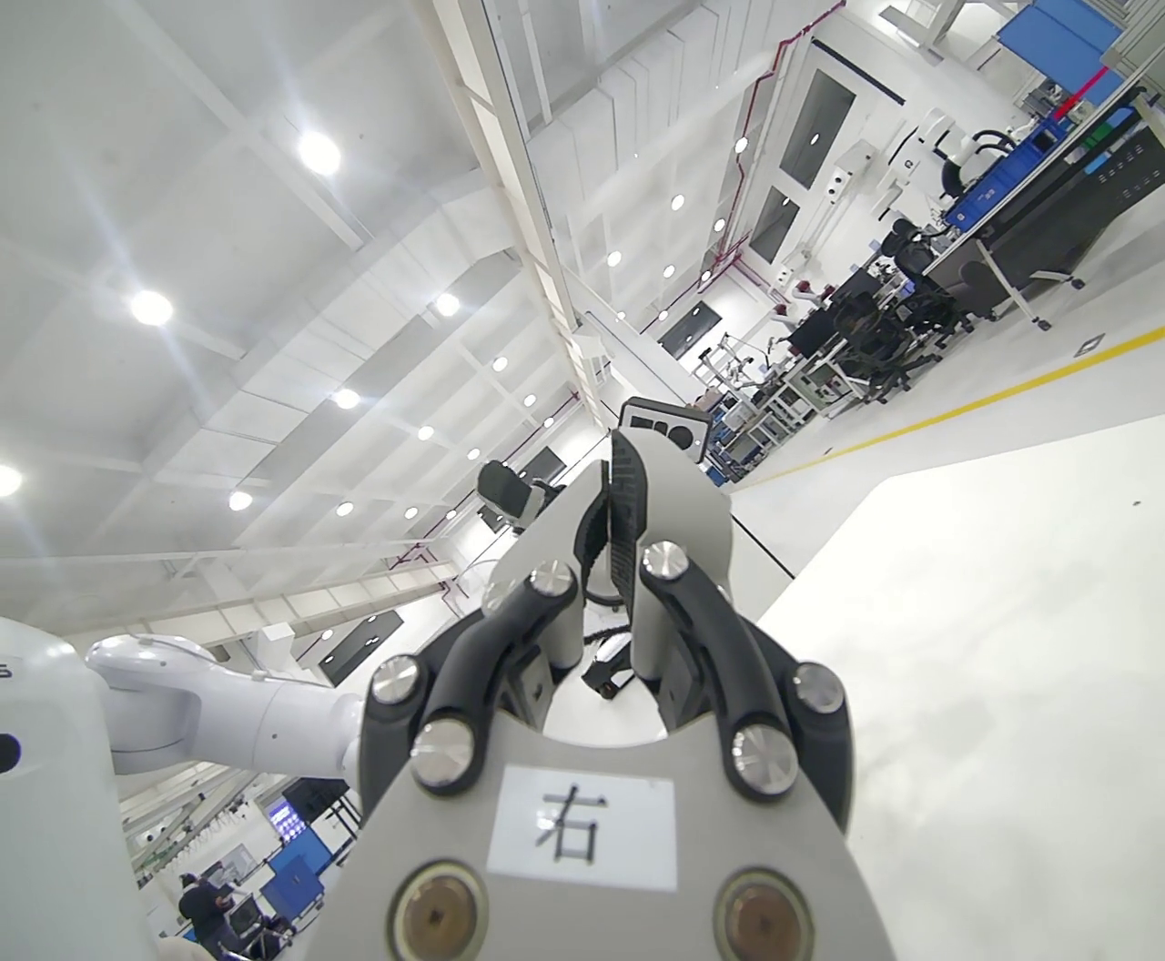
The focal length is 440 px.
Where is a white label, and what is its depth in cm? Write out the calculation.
Pixel: (560, 825)
Opposite edges: (495, 820), (676, 836)
Span in the image = √((676 - 495)² + (836 - 820)²) = 182 px
Real span ≈ 2.2 cm
Distance from the camera = focal length × real span / span in the image = 440 × 2.2 / 182 = 5.3 cm
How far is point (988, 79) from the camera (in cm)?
358.2
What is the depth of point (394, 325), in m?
3.909
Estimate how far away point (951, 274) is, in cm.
305.2
